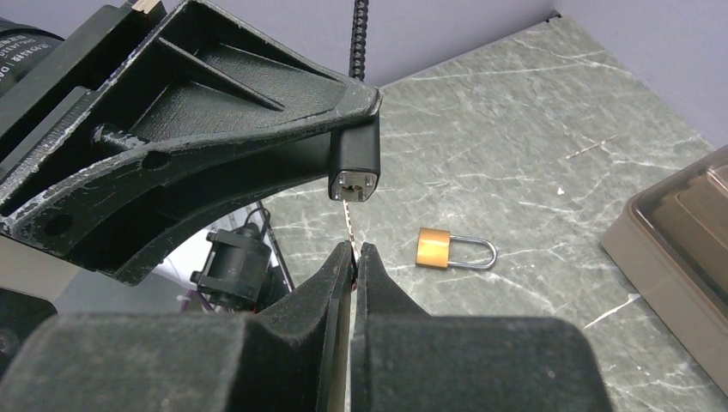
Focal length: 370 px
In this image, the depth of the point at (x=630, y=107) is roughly 650 millimetres.
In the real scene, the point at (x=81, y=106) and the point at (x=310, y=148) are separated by 84 millimetres, point to point.
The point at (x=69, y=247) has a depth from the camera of 118 millimetres.
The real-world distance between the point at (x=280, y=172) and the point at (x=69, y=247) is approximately 79 millimetres.
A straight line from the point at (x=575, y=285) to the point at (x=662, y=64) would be 430 millimetres long.
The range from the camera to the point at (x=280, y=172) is 166 millimetres.
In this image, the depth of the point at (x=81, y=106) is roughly 115 millimetres.
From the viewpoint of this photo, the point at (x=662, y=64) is 635 millimetres away.
